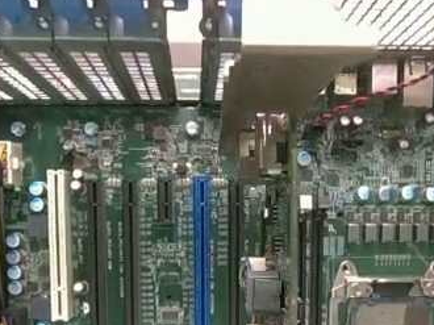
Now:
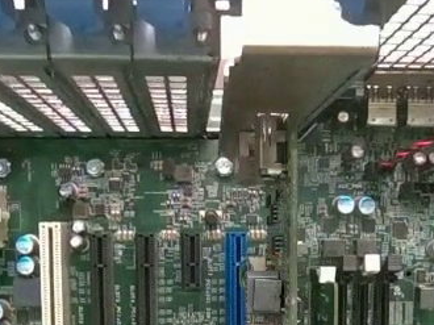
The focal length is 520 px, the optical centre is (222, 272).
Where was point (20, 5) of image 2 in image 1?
[34, 5]
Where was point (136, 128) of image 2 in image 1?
[121, 97]
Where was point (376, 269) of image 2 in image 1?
[309, 206]
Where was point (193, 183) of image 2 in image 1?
[168, 141]
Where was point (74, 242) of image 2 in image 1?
[74, 186]
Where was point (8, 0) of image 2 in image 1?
[26, 1]
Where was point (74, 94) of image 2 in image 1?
[72, 67]
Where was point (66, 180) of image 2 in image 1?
[68, 139]
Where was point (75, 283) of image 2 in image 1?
[75, 219]
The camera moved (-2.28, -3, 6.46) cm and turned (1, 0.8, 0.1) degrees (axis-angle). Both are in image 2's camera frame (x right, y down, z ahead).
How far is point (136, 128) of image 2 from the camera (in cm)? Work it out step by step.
Match in image 1: (121, 97)
Lens distortion: small
Corrected for the turn = (121, 97) rotated by (-1, -0.8, -0.1) degrees = (114, 107)
Shift in x = 114 - 136 = -22 px
Pixels from centre = 114 - 222 = -108 px
Depth = (focal length · move right - pixels from centre · move ahead) / shift = (520 · (-2.28) - (-108) · 6.46) / (-22) = (-1185.6 - (-697.68)) / (-22) = -487.92 / (-22) = 22.2 cm
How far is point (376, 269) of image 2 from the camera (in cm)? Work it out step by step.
Match in image 1: (309, 206)
Lens distortion: small
Corrected for the turn = (309, 206) rotated by (-1, -0.8, -0.1) degrees = (301, 215)
Shift in x = 301 - 376 = -75 px
Pixels from centre = 301 - 222 = 79 px
Depth = (focal length · move right - pixels from centre · move ahead) / shift = (520 · (-2.28) - 79 · 6.46) / (-75) = (-1185.6 - 510.34) / (-75) = -1695.94 / (-75) = 22.6 cm
